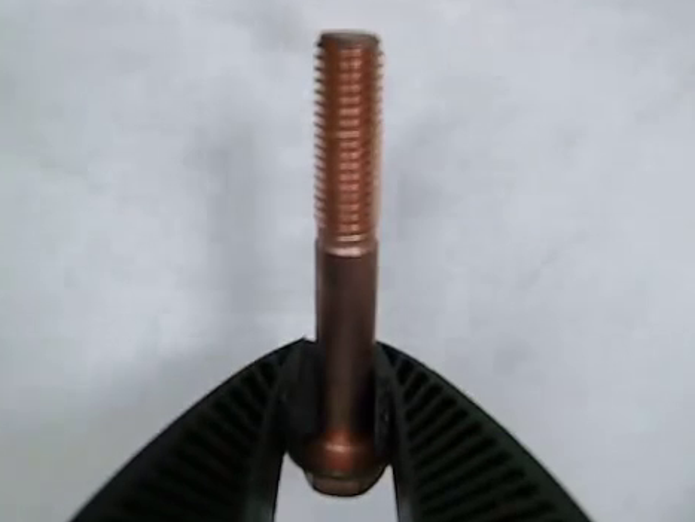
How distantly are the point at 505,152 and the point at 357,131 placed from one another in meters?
0.06

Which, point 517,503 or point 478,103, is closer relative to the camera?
point 517,503

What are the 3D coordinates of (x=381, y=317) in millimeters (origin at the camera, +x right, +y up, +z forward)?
(8, -14, 163)

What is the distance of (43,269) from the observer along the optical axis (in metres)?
0.15

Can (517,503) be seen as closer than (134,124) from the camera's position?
Yes

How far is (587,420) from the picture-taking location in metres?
0.18

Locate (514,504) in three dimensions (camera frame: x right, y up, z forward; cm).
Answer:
(2.2, -3.2, 8.8)

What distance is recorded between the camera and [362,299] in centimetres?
11.4

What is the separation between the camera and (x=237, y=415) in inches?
4.31

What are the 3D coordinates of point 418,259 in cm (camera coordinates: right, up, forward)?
(1.7, 0.0, 15.7)

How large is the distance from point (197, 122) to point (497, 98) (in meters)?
0.06

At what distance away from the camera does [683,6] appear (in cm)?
13.8

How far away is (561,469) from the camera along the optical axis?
0.19 m

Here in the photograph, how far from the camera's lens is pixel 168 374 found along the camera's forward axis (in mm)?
167

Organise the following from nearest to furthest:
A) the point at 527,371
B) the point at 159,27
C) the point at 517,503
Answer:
1. the point at 517,503
2. the point at 159,27
3. the point at 527,371

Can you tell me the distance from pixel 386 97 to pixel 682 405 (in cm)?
11.8

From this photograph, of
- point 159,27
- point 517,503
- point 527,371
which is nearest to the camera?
point 517,503

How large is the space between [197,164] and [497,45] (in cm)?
6.8

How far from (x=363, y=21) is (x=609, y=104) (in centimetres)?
5.7

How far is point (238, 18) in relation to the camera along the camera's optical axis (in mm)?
133

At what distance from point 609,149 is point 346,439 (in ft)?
0.29

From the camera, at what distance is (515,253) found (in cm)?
15.8
